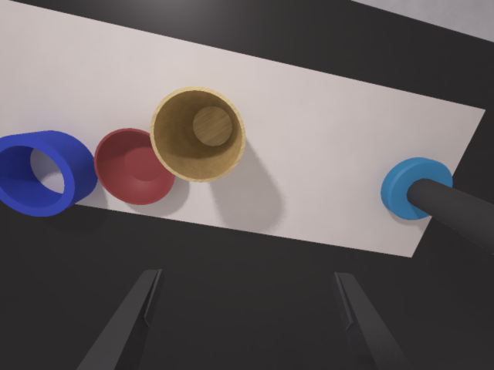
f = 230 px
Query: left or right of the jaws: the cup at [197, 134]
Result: Left
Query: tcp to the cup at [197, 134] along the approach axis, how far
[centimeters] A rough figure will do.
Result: 21 cm
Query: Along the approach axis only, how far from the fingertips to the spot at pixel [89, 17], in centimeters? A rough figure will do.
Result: 25 cm
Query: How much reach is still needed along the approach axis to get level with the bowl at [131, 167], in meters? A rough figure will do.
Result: 0.20 m
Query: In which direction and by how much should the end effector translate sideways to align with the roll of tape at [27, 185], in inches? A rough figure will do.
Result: Left: 11 in
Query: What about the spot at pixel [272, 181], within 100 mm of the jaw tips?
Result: No
